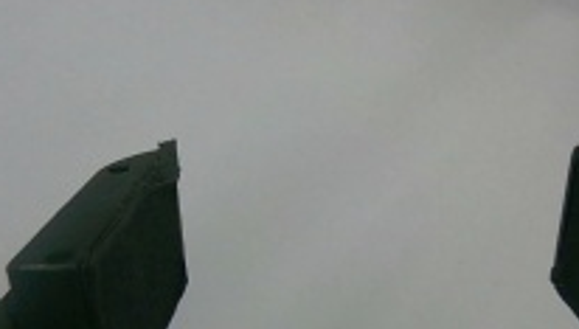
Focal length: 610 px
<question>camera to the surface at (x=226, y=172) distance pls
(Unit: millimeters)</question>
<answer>Its depth is about 232mm.</answer>
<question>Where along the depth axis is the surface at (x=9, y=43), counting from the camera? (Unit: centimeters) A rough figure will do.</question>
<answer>Looks like 26cm.</answer>
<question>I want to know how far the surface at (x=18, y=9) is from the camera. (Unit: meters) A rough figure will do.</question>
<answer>Somewhere near 0.27m.</answer>
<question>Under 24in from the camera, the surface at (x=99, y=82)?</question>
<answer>yes</answer>
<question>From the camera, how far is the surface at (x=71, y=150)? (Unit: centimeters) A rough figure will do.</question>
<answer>Roughly 23cm.</answer>
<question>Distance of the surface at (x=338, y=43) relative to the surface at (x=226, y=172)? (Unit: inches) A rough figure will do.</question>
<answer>That's roughly 4in.</answer>
